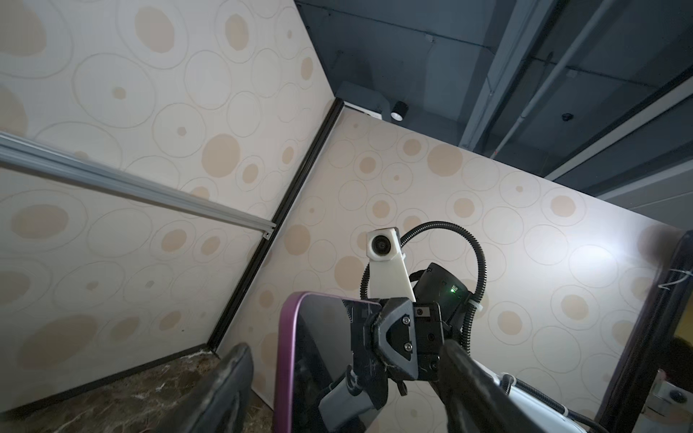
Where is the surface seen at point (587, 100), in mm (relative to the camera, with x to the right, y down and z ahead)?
(2374, -1050, 2353)

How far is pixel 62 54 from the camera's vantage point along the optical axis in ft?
1.058

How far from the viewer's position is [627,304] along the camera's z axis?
60.1 centimetres

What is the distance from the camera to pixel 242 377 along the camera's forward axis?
8.6 centimetres

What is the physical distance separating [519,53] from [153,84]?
265.7 centimetres

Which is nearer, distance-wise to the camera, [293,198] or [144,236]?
[144,236]

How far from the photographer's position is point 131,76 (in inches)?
15.39

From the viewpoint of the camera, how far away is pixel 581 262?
63.8 centimetres

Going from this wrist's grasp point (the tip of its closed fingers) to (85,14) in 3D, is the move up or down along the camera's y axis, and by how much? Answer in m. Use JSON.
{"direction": "up", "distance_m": 0.303}

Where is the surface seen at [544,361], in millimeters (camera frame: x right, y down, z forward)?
(519, 348, 622)

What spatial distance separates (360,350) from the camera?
0.155 metres

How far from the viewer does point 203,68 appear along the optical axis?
0.478m

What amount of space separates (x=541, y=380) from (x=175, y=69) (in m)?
1.045

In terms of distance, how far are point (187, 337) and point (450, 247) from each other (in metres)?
0.852

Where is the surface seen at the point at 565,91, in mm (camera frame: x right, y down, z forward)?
(2185, -1146, 2375)

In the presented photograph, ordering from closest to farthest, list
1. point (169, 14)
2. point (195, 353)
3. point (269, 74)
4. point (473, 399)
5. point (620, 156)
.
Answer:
point (473, 399)
point (169, 14)
point (269, 74)
point (195, 353)
point (620, 156)

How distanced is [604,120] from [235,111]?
3.490 m

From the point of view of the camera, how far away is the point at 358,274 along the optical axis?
0.789 metres

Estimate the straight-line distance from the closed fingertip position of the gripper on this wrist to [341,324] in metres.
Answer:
0.044

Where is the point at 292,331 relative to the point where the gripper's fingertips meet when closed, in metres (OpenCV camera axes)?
(-0.019, -0.009, 0.001)

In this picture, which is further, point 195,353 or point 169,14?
point 195,353

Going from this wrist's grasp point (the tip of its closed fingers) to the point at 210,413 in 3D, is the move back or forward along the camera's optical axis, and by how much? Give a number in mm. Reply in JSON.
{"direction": "back", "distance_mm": 27}

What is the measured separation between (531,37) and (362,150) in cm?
204.5

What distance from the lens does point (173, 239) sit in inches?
22.91

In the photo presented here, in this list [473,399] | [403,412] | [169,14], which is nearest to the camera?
[473,399]

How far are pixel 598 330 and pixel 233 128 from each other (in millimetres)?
1019

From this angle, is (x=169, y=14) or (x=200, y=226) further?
(x=200, y=226)
